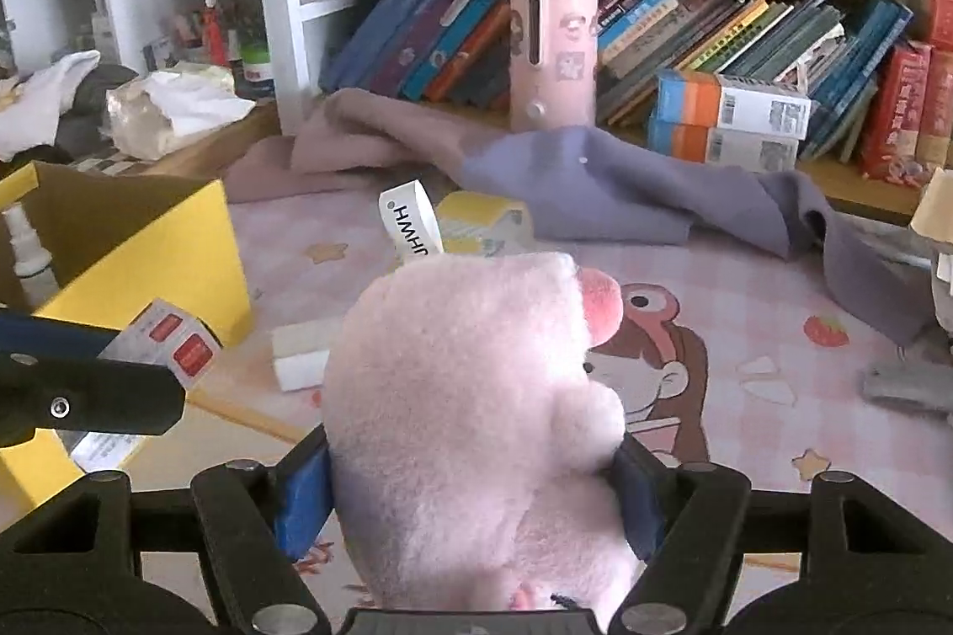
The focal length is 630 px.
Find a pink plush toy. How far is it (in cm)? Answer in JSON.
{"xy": [481, 401], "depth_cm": 11.4}
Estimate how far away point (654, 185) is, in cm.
50.8
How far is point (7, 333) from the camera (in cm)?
14.9
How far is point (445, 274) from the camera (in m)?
0.129
